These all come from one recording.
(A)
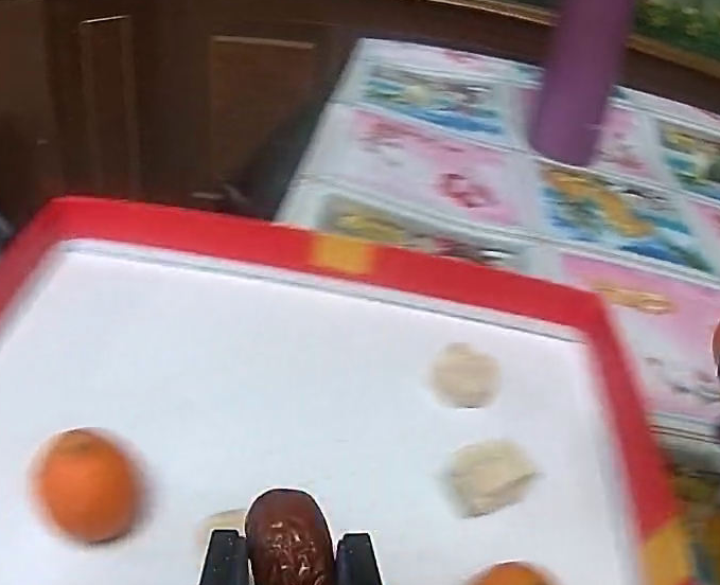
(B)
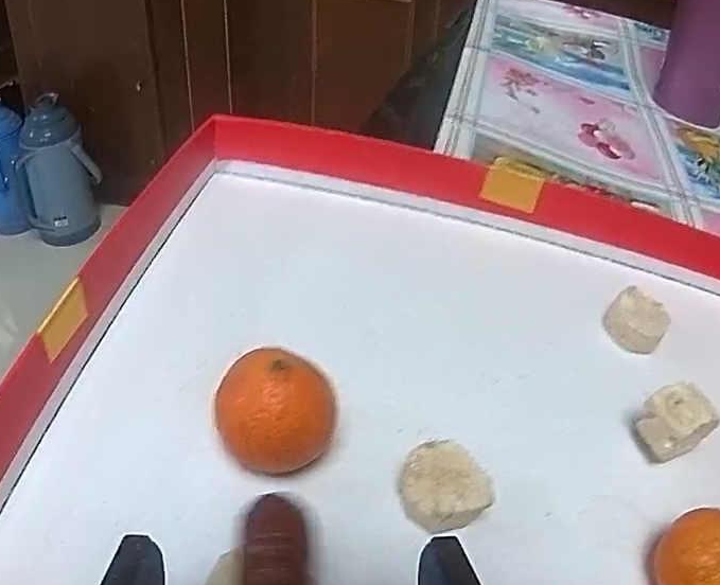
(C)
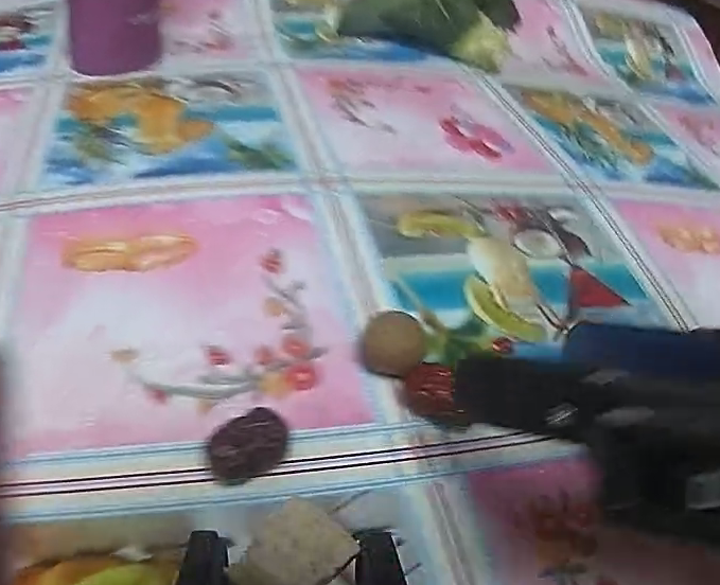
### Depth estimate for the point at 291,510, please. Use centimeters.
11.2cm.

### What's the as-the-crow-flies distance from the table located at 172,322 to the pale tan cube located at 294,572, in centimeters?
13.9cm.

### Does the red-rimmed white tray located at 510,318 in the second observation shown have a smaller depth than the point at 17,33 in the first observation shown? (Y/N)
Y.

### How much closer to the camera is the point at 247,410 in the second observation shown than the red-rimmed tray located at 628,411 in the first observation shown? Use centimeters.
8.9cm.

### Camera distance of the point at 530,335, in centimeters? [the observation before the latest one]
23.7cm.

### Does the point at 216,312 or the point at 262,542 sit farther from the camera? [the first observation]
The point at 216,312.

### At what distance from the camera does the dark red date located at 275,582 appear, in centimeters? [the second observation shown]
11.4cm.

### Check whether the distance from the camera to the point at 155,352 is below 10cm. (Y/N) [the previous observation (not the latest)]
N.

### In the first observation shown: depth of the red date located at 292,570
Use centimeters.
11.0cm.

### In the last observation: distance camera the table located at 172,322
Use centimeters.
22.8cm.

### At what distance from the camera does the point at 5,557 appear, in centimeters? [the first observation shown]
16.4cm.

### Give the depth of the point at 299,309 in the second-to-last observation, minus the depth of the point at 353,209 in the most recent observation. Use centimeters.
-6.5cm.

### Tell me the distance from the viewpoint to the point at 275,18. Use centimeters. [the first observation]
132.1cm.

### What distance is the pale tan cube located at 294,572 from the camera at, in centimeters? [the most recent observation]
10.6cm.

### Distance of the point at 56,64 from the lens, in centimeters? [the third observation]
38.8cm.

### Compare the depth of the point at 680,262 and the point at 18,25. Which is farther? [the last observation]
The point at 18,25.

